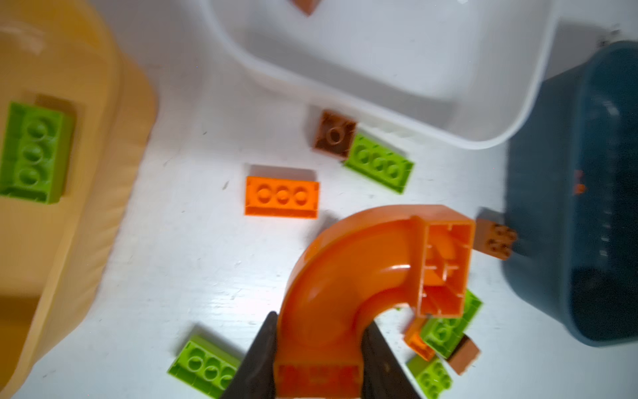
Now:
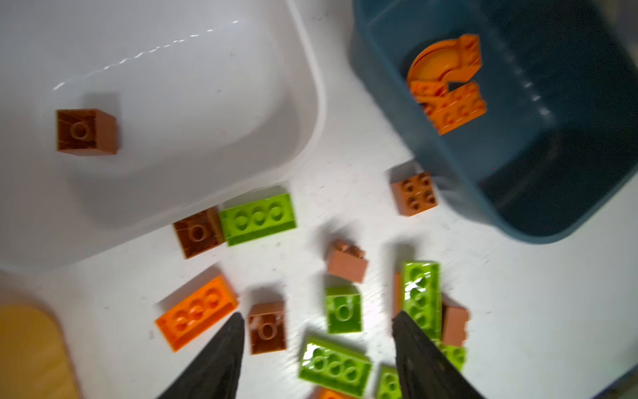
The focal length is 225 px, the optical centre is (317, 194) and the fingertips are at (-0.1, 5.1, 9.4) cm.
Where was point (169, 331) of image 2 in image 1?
[248, 194]
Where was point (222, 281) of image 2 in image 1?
[315, 189]
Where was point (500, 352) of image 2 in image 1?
out of view
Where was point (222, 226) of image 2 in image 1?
[350, 146]
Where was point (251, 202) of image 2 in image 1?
[379, 146]
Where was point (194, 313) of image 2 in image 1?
[278, 196]
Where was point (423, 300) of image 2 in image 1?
[452, 321]
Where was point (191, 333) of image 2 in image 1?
[265, 210]
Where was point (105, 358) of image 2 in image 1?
[174, 173]
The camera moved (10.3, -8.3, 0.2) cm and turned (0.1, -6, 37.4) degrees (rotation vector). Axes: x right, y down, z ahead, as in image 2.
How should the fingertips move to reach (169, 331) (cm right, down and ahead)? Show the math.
Match in image 1: (248, 194)
Lens distortion: small
With the camera's turn undone = (248, 194) rotated by (-0.1, 6, -37.4) degrees = (285, 228)
Disparity in x = 285 − 169 = 116 px
Pixels from centre = 285 − 317 = -32 px
Depth = (focal length × move right − pixels from centre × move ahead) ÷ disparity = (225 × 10.3 − (-32) × 0.2) ÷ 116 = (2317.5 − (-6.4)) ÷ 116 = 2323.9 ÷ 116 = 20.0 cm
Right of the camera ≈ -13.2 cm
Down from the camera ≈ 11.4 cm
Offset = (right, down, depth) − fingertips = (-13.2, 11.4, 20.0) − (-0.1, 5.1, 9.4) = (-13.1, 6.3, 10.6) cm
Between the fingers? no
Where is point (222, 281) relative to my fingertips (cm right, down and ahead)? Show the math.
Match in image 1: (315, 189)
Lens distortion: small
With the camera's turn undone = (315, 189) rotated by (-0.1, 6, -37.4) degrees = (334, 184)
Disparity in x = 334 − 222 = 112 px
Pixels from centre = 334 − 317 = 17 px
Depth = (focal length × move right − pixels from centre × move ahead) ÷ disparity = (225 × 10.3 − 17 × 0.2) ÷ 112 = (2317.5 − 3.4) ÷ 112 = 2314.1 ÷ 112 = 20.7 cm
Right of the camera ≈ -8.7 cm
Down from the camera ≈ 7.5 cm
Offset = (right, down, depth) − fingertips = (-8.7, 7.5, 20.7) − (-0.1, 5.1, 9.4) = (-8.6, 2.4, 11.3) cm
Between the fingers? no
